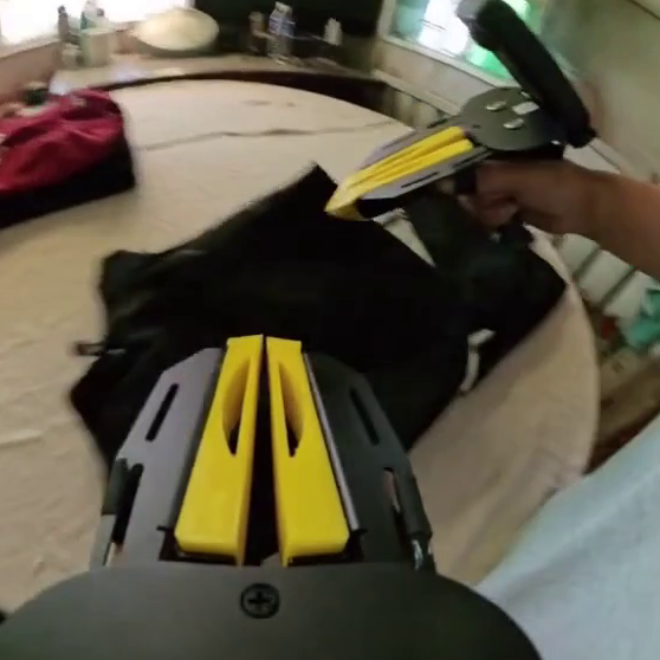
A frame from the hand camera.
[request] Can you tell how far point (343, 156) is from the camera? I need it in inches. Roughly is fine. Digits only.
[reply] 30
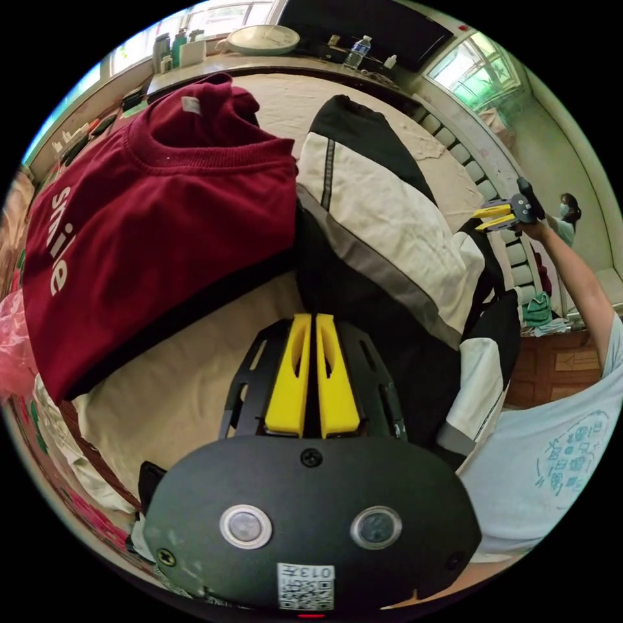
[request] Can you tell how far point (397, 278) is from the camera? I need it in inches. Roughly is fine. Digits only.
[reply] 9
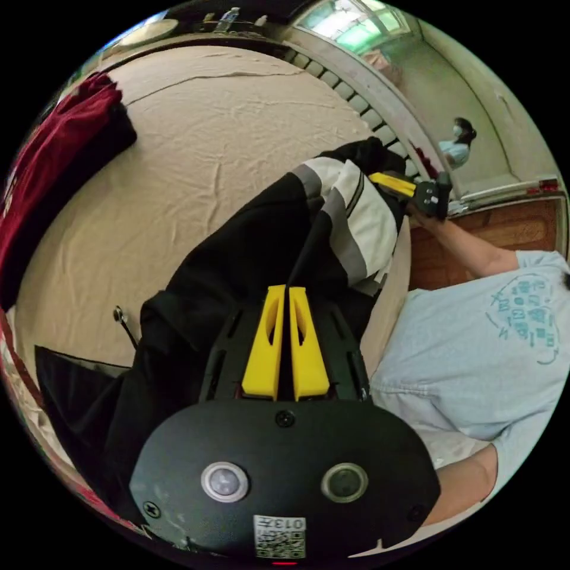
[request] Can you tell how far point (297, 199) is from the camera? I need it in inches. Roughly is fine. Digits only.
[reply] 8
